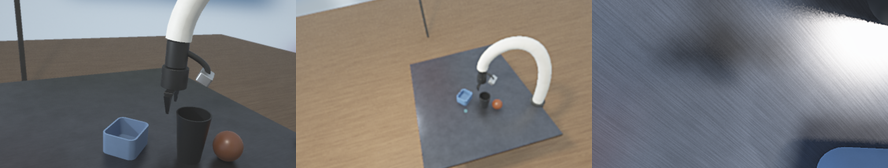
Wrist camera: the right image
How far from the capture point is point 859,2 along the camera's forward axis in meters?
0.15

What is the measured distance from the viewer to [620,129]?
16.4cm

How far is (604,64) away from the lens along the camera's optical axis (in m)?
0.15

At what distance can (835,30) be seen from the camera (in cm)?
15.5

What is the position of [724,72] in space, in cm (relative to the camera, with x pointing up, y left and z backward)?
(0.6, 0.9, -15.7)

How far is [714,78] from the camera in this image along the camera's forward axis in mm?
157

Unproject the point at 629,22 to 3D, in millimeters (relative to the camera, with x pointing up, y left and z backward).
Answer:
(32, 59, -142)

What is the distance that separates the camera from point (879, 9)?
14.0cm

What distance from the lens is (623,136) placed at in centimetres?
16.5

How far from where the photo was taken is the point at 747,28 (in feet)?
0.49

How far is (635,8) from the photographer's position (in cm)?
14.0
